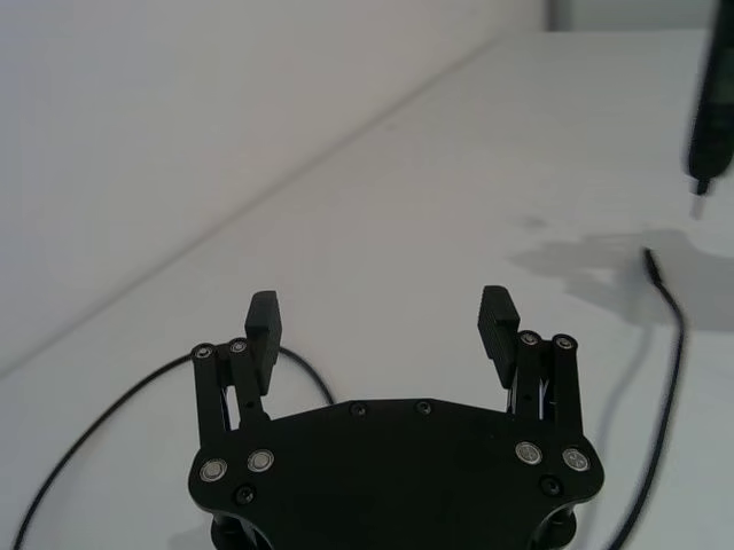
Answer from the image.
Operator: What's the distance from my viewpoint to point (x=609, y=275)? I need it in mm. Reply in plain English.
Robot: Relative to the camera, point (x=609, y=275) sits at a depth of 341mm.
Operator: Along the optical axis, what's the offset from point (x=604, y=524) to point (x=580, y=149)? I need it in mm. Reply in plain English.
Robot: How much farther point (x=580, y=149) is than point (x=604, y=524) from the camera: 259mm.
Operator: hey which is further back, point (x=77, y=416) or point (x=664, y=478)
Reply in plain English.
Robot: Looking at point (x=77, y=416) and point (x=664, y=478), the one further back is point (x=77, y=416).
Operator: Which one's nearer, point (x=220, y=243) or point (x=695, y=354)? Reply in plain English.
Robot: Checking point (x=220, y=243) against point (x=695, y=354), the one with less depth is point (x=695, y=354).
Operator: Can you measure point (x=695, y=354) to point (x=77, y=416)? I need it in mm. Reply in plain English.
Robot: The direct distance between point (x=695, y=354) and point (x=77, y=416) works out to 458mm.
